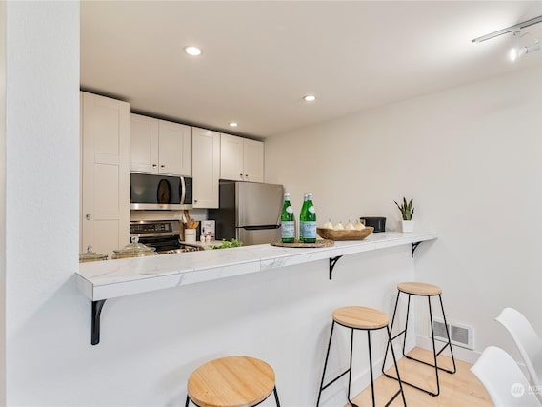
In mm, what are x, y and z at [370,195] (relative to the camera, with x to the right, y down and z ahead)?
(1071, -82, 3302)

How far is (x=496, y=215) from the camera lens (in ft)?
8.15

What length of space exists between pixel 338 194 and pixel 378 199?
1.68 ft

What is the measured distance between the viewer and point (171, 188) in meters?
3.59

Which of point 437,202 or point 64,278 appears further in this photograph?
point 437,202

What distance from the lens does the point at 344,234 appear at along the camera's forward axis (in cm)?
202

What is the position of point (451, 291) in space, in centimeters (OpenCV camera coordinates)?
(162, 78, 273)

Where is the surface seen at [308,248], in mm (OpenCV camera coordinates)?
(198, 237, 1623)

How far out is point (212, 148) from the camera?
4.00 meters

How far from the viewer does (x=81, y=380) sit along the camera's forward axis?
1.05 meters

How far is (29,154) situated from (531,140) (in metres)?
3.08

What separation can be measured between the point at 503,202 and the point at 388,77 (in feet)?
4.51

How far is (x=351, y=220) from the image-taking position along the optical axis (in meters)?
3.48

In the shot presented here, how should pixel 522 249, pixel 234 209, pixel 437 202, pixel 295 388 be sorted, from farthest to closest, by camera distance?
pixel 234 209, pixel 437 202, pixel 522 249, pixel 295 388

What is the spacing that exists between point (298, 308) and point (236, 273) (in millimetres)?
699

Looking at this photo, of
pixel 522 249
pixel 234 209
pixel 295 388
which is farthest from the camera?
pixel 234 209

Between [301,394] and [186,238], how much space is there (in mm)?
2662

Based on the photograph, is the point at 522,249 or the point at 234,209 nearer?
the point at 522,249

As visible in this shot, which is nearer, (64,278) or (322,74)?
(64,278)

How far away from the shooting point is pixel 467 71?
2401 mm

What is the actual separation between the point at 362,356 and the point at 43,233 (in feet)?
6.92

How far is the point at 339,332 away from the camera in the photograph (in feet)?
6.61

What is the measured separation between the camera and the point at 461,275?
2.68m
